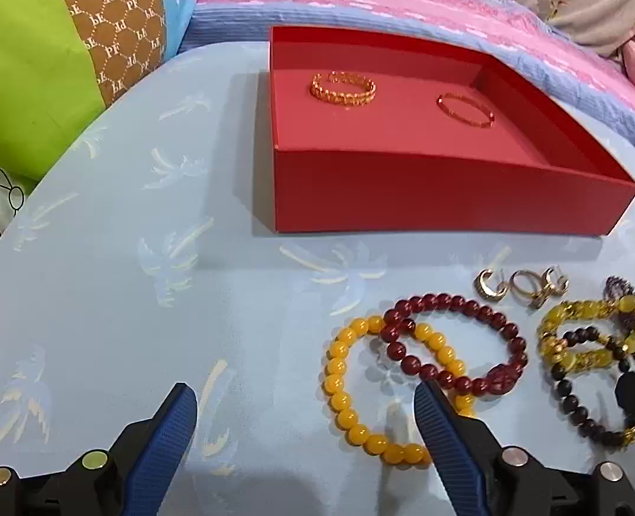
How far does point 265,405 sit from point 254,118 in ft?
0.701

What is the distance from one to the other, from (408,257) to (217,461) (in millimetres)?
129

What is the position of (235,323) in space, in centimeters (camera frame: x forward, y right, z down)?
(14.7, -3.4, 2.7)

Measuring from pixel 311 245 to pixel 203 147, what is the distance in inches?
4.46

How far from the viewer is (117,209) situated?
0.187 m

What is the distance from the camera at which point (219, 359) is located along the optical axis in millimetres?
136

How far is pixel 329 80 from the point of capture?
31.5 cm

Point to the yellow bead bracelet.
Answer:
[361, 387]

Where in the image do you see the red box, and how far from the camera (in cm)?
(421, 198), 16.9 cm

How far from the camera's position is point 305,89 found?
298 millimetres

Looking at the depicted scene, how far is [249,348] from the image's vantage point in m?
0.140

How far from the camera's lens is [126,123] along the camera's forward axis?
0.830 ft

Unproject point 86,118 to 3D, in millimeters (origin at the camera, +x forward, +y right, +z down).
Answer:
(259, -201, -129)

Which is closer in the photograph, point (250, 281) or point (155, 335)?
point (155, 335)

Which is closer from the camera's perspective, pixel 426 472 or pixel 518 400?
pixel 426 472

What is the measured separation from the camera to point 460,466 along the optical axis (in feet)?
0.241

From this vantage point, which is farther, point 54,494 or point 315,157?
point 315,157

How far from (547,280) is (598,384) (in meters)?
0.066

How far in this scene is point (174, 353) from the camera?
5.33 inches
